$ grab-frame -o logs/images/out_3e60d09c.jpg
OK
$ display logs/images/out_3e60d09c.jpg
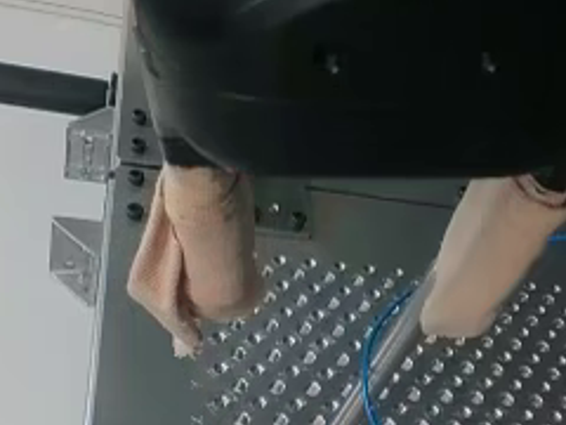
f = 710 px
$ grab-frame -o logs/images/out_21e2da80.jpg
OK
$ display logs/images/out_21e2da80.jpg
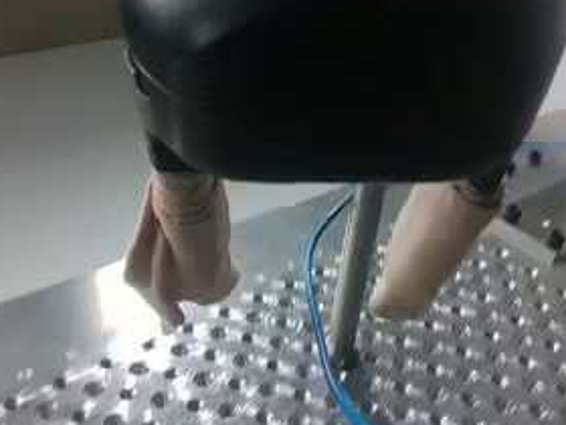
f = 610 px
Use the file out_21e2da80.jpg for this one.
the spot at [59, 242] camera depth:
1.53 m
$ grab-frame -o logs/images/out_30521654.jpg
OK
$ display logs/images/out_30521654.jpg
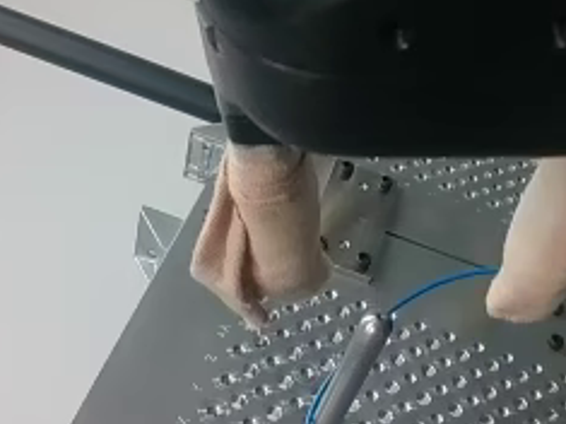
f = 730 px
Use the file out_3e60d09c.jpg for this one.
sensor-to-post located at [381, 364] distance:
0.29 m
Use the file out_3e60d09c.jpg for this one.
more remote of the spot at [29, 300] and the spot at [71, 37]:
the spot at [71, 37]
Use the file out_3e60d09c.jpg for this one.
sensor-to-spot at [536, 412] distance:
0.41 m
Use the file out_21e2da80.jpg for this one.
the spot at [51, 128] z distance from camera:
2.01 m
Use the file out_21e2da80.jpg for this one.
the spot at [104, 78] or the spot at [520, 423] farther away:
the spot at [104, 78]
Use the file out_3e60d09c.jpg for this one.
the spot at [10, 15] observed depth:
1.66 m
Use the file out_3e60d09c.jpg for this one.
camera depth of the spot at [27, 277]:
1.22 m
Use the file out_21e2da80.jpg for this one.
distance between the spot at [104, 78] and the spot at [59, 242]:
1.05 m
